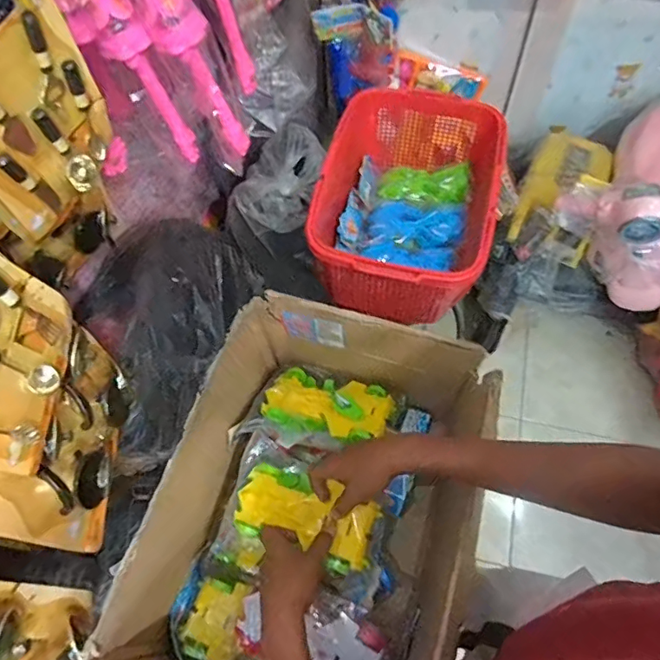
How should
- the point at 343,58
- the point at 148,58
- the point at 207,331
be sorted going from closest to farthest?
1. the point at 148,58
2. the point at 207,331
3. the point at 343,58

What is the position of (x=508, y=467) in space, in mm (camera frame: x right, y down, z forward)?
(159, 122, 456)

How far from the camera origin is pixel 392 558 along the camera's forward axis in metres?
0.701

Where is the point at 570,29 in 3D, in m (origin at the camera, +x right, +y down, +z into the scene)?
(0.646, -0.809, 1.383)

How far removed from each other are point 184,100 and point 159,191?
50.9 cm

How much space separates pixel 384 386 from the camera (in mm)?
721

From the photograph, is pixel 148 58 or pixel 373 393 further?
pixel 148 58

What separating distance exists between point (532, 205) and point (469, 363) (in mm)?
870

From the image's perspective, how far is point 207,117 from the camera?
88.1 centimetres

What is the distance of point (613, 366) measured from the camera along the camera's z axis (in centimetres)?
148.0

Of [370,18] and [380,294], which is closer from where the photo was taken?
[380,294]

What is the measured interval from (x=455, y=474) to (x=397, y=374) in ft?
0.685

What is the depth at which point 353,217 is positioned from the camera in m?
0.961

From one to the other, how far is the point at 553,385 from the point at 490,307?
29.5 centimetres

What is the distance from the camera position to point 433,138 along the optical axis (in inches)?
51.93

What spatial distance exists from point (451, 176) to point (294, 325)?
1.564 feet

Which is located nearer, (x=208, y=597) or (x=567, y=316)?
(x=208, y=597)

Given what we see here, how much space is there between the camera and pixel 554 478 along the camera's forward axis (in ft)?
1.433

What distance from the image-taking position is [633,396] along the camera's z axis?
1.466 meters

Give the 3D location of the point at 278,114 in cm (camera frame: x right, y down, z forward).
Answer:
(-12.3, -51.5, 123.2)

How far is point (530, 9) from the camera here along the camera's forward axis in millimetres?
1353

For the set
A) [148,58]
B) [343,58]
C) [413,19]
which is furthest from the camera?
[413,19]

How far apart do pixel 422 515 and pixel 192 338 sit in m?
0.590
